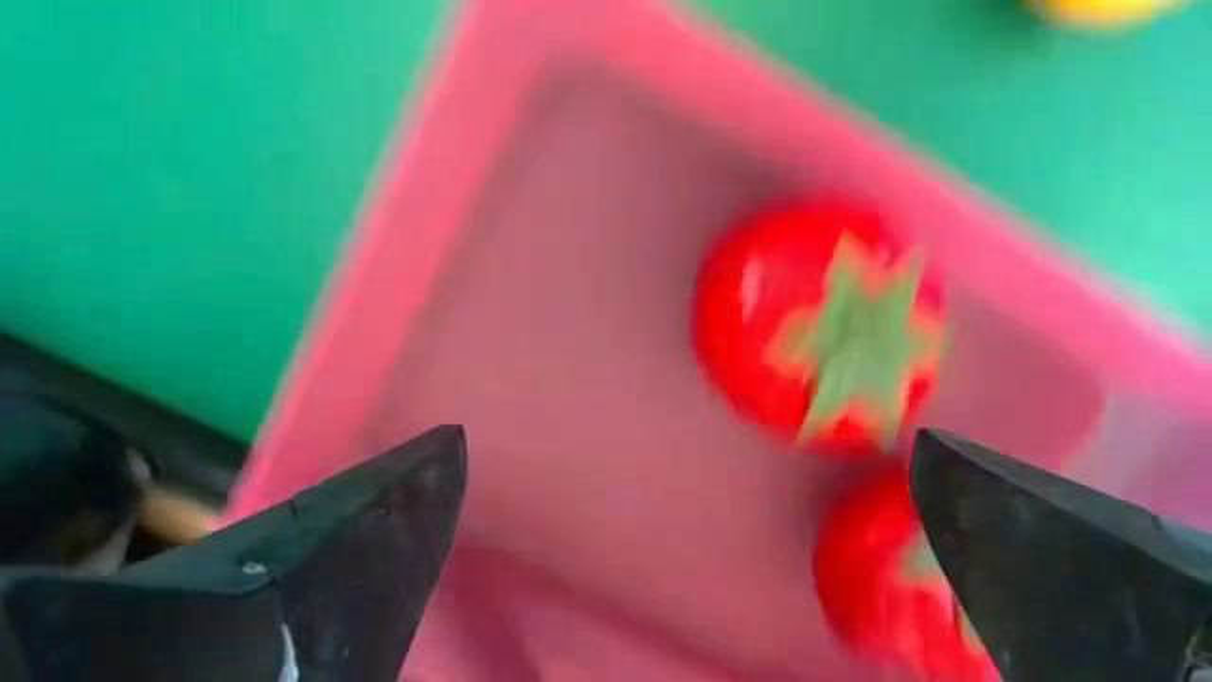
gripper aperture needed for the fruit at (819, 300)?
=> 69 mm
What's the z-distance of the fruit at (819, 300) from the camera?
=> 165 mm
